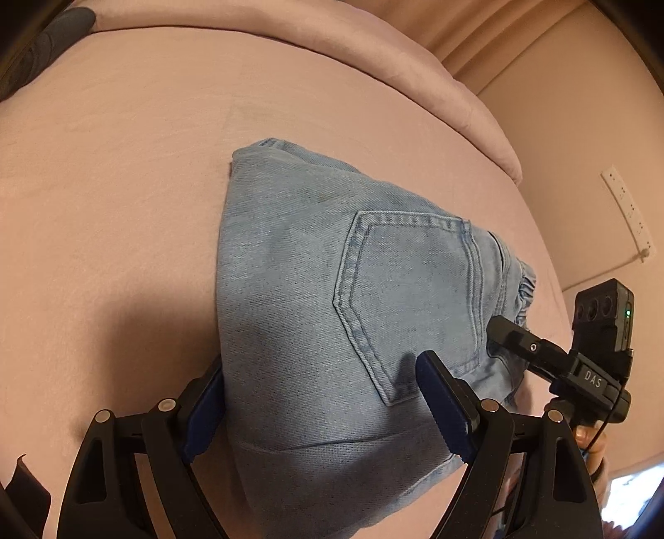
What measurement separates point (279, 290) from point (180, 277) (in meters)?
0.050

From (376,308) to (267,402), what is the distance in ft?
0.202

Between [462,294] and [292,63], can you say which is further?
[292,63]

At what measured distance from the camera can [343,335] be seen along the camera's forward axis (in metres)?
0.103

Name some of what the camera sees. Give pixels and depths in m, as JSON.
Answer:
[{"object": "folded light-blue denim pants", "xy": [324, 299], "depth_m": 0.105}, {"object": "big pink bed", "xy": [124, 174], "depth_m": 0.104}]

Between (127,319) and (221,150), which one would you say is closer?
(127,319)

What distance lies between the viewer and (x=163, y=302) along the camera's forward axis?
0.098 metres

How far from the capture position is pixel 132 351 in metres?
0.084

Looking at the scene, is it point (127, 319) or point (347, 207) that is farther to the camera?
point (347, 207)

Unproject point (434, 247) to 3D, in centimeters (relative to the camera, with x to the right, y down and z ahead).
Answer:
(5.9, -1.9, 13.7)

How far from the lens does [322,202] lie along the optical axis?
12.6 centimetres

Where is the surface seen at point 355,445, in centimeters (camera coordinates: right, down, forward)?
(1.1, 6.9, 9.1)

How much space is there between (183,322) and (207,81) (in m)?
0.218

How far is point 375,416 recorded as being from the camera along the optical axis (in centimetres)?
9.9

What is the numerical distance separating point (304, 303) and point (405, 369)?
57 millimetres

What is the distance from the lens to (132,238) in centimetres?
9.8

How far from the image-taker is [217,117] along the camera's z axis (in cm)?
15.3

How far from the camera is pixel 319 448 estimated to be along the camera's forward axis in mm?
84
